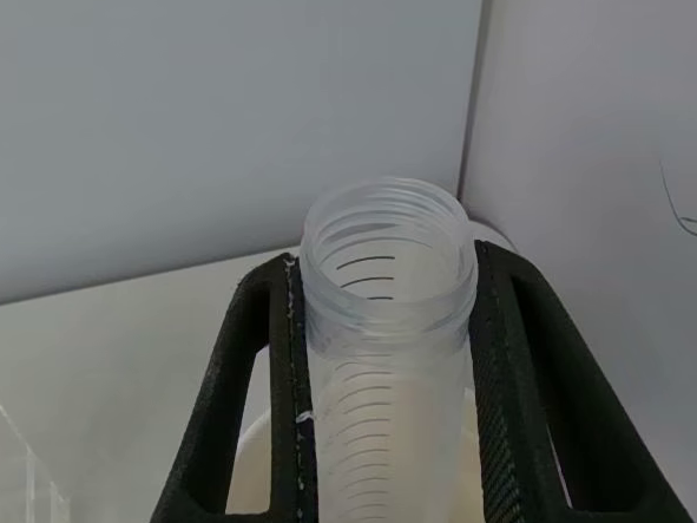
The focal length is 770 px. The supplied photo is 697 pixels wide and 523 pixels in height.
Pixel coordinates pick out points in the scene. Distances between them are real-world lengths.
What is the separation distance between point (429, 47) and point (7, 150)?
0.166m

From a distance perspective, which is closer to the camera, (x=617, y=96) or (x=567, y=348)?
(x=567, y=348)

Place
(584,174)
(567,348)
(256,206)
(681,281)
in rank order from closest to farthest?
(567,348)
(681,281)
(584,174)
(256,206)

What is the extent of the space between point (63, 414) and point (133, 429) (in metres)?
0.029

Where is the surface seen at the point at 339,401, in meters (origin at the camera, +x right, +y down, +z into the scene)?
(-0.002, 0.023, 0.126)

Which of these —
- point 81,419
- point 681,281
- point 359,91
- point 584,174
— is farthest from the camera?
point 359,91

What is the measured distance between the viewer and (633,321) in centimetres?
24.8

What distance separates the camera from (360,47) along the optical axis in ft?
0.984

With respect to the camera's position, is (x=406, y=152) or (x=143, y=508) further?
(x=406, y=152)

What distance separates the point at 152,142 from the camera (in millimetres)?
302

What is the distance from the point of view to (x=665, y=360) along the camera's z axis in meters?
0.234

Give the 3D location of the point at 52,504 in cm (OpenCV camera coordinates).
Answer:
(-10.0, 8.2, 25.1)

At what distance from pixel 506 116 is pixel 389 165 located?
0.058 metres

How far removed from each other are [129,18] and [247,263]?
0.118 m

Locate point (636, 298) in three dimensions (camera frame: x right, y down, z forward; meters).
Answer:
(0.090, 0.012, 0.244)

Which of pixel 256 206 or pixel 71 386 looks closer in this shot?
pixel 71 386

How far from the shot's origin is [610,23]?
0.228 m

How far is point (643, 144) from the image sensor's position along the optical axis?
0.224 meters

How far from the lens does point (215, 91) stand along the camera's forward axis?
29.5cm

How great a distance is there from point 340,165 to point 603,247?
0.407 ft

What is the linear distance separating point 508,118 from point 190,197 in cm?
13.4

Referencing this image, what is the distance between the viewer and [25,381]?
29.7cm

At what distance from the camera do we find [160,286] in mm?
333
